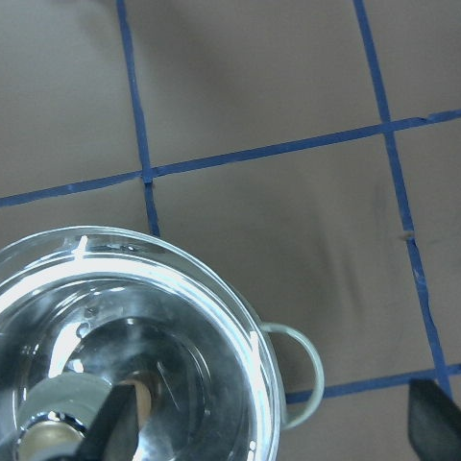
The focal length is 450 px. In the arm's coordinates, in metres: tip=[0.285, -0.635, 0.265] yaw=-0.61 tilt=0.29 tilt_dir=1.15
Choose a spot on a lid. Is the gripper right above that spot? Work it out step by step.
Lid: at (77, 311)
Where the gripper would land: (267, 353)
Offset right in the image ≈ -0.157 m
Offset up in the image ≈ 0.029 m
Image right, in the arm's axes = (cos(yaw), sin(yaw)) = (cos(-0.61), sin(-0.61)) = (0.820, -0.573)
Image up, in the arm's axes = (-sin(yaw), cos(yaw)) = (0.573, 0.820)
Move = offset right * image right + offset up * image up = -0.157 * (0.820, -0.573) + 0.029 * (0.573, 0.820) = (-0.112, 0.114) m
Goal = tip + move = (0.285, -0.635) + (-0.112, 0.114) = (0.173, -0.521) m
Distance to move = sqrt((-0.112)^2 + 0.114^2) = 0.160 m
Lined up (within 0.02 m)? 0.160 >= 0.02, so no
